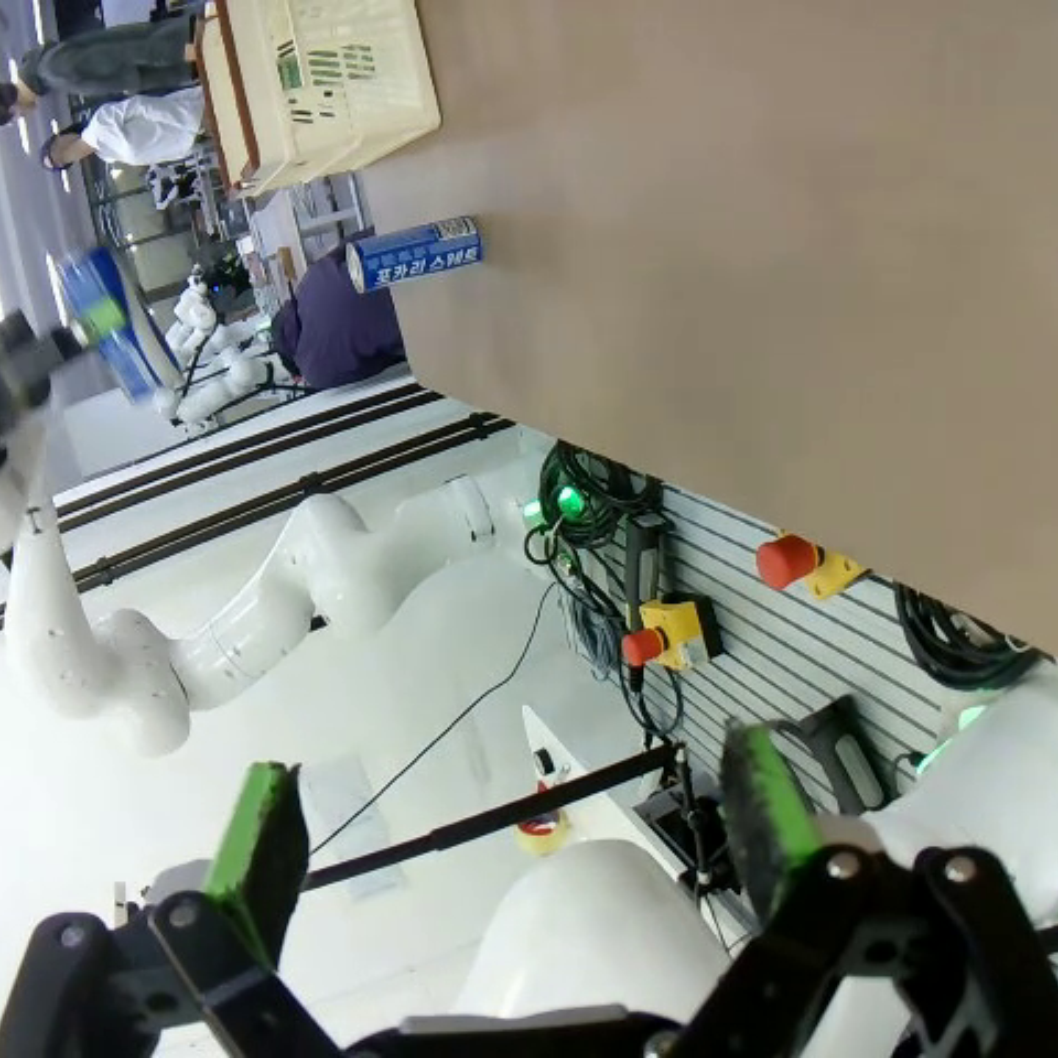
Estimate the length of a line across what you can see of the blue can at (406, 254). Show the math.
Physical span ≈ 13.8 cm
Opposite edges: (348, 269), (479, 236)
Span in pixels = √((479 − 348)² + (269 − 236)²) = 135 px
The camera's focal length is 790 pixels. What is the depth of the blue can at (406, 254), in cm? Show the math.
Distance = focal length × physical span ÷ span in pixels = 790 × 13.8 ÷ 135 = 80.8 cm
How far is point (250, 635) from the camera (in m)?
0.973
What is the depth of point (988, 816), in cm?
38.6
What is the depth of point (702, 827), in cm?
104.7
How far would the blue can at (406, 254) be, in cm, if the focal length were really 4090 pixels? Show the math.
Distance = focal length × physical span ÷ span in pixels = 4090 × 13.8 ÷ 135 = 418.1 cm
